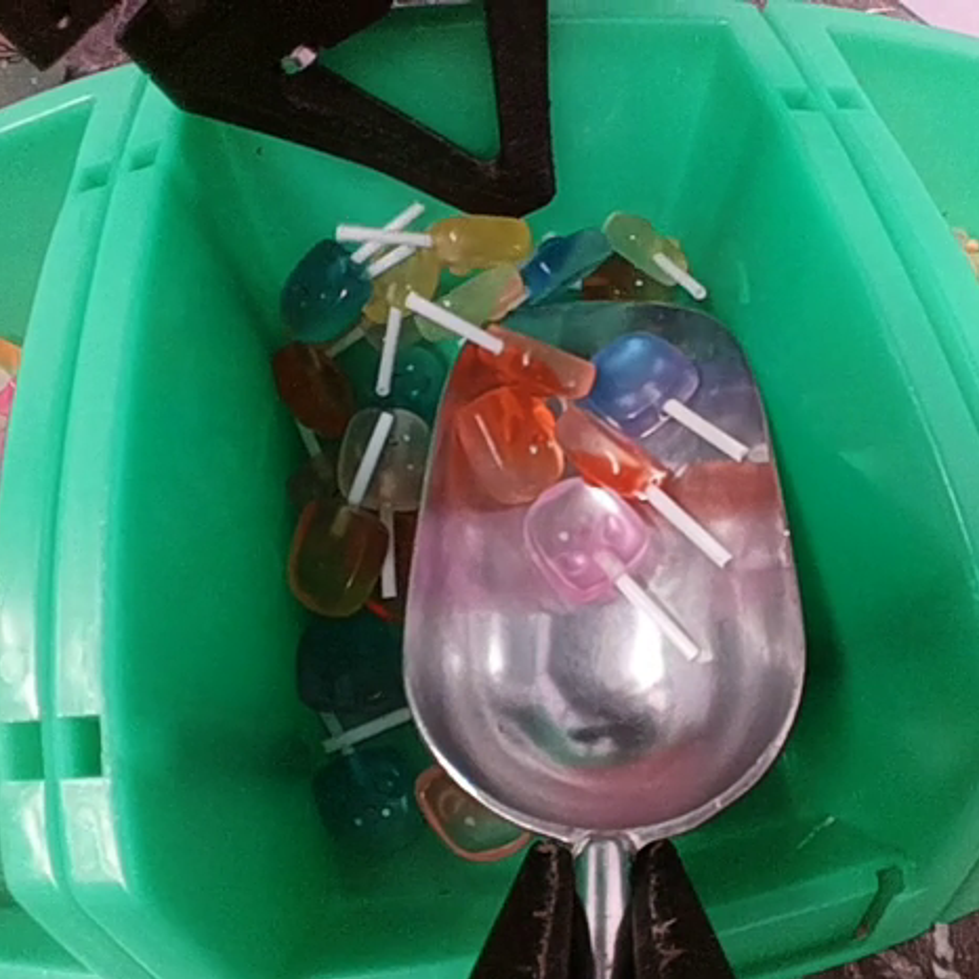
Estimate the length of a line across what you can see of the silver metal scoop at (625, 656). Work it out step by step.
Real span ≈ 5.5 cm
Edges: (406, 656), (803, 656)
Span in the image = 803 − 406 = 397 px
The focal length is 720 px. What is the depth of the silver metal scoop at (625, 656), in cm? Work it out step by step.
Distance = focal length × real span / span in the image = 720 × 5.5 / 397 = 10.0 cm
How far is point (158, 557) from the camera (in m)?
0.083
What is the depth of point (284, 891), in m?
0.097
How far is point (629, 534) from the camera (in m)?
0.111
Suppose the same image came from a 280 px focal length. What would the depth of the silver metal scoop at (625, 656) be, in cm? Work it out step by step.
Distance = focal length × real span / span in the image = 280 × 5.5 / 397 = 3.9 cm
